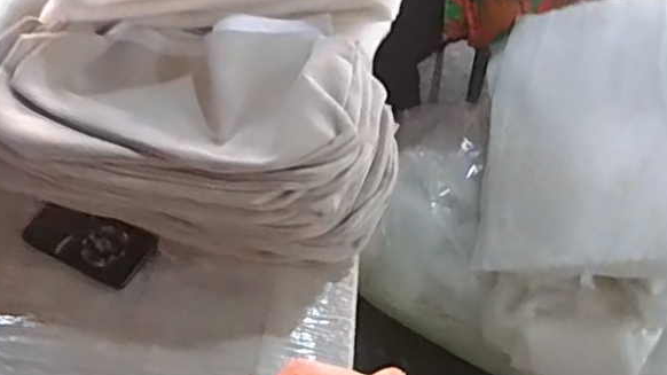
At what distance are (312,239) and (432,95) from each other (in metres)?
1.347

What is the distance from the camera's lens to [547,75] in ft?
4.195

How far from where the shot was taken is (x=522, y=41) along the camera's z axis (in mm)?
1381

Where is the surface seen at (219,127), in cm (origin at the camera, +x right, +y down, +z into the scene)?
(-13.4, -7.0, 78.9)

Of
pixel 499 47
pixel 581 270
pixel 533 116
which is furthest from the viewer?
pixel 499 47

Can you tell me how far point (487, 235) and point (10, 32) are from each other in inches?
33.67

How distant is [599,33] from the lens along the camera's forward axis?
4.275 ft

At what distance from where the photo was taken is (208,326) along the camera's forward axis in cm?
78.6

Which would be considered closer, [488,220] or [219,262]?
[219,262]

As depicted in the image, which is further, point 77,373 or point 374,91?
point 374,91

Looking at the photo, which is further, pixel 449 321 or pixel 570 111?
pixel 449 321

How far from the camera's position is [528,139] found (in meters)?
1.241

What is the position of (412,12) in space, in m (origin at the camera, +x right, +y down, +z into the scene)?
(0.191, -0.427, 1.627)

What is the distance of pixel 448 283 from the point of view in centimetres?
132.0

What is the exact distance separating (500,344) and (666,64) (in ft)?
1.923

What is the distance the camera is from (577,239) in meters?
1.112

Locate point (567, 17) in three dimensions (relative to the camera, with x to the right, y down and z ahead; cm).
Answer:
(48.8, -35.3, 139.0)

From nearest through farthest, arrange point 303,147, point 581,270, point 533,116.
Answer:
point 303,147 < point 581,270 < point 533,116

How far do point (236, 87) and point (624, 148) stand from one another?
2.145ft

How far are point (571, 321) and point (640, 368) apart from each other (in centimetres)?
14.8

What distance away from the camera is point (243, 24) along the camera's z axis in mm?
864

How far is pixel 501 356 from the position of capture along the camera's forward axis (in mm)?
1296

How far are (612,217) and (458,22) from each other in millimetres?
610
